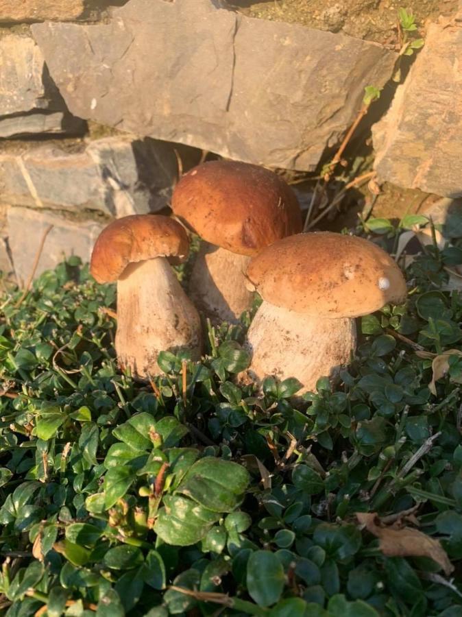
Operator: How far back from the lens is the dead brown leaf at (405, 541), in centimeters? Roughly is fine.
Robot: 35 centimeters
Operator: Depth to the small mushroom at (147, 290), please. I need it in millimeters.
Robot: 505 millimeters
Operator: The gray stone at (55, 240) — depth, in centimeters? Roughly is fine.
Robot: 66 centimeters
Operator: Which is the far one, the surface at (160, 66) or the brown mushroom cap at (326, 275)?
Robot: The surface at (160, 66)
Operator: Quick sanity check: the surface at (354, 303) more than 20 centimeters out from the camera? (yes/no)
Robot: Yes
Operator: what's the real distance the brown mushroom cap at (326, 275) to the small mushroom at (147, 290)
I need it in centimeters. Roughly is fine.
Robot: 15 centimeters
